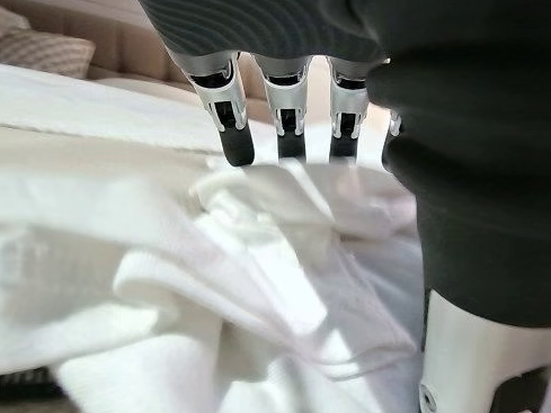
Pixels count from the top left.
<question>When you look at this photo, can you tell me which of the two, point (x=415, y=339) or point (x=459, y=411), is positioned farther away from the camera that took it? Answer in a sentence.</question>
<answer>Between point (x=415, y=339) and point (x=459, y=411), the object deeper in the scene is point (x=415, y=339).</answer>
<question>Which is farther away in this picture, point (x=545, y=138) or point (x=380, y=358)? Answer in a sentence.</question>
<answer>As for point (x=545, y=138) and point (x=380, y=358), the farther away is point (x=380, y=358).</answer>
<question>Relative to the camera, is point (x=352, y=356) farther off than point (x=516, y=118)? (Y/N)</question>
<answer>Y.</answer>
